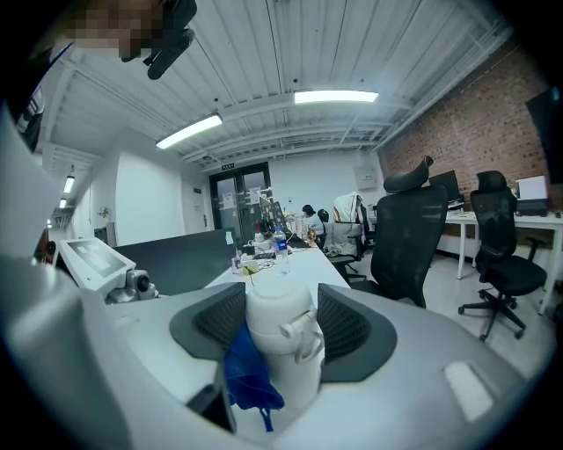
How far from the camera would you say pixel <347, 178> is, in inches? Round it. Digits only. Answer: 126
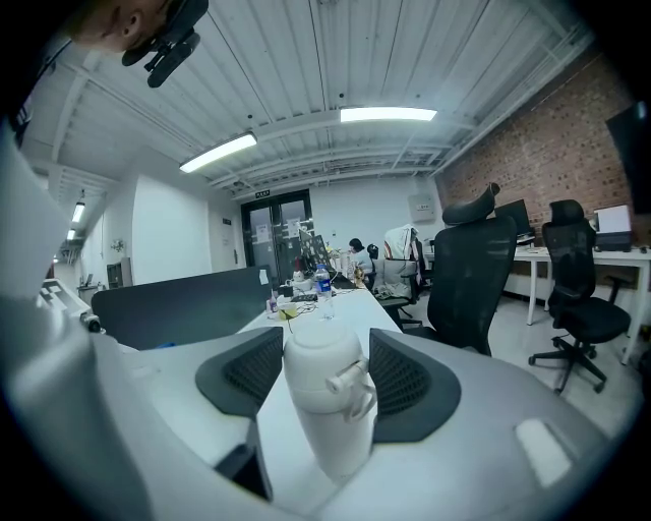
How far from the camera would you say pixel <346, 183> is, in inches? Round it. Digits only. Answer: 135
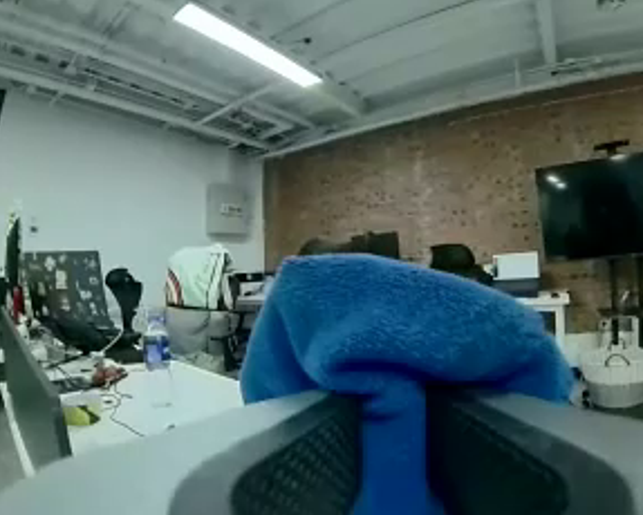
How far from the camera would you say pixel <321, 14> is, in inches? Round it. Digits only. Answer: 85
